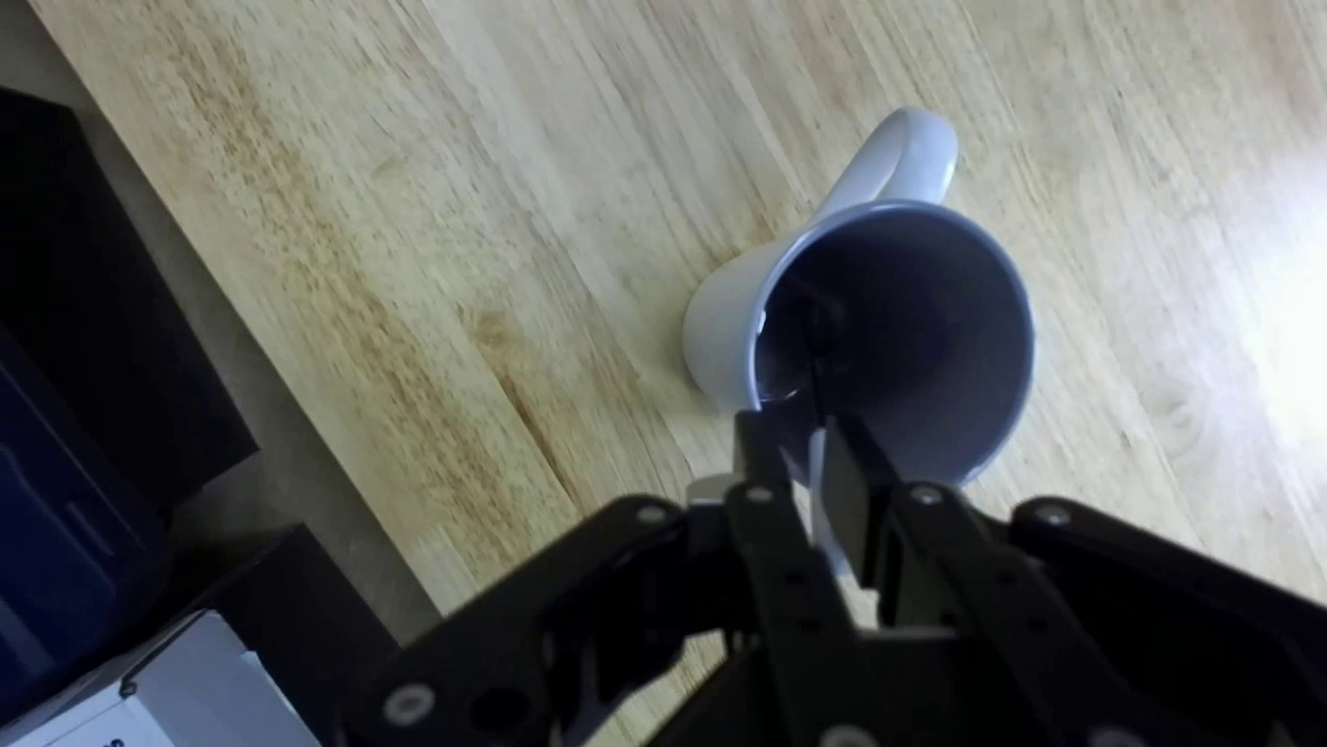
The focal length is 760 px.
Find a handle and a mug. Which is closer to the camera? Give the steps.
Handle: at (900, 169), depth ≈ 22.2 cm
Mug: at (864, 317), depth ≈ 29.7 cm
Comparison: 22.2 < 29.7
Answer: handle
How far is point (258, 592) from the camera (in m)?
0.82
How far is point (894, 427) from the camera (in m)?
0.26
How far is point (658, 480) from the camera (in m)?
0.33
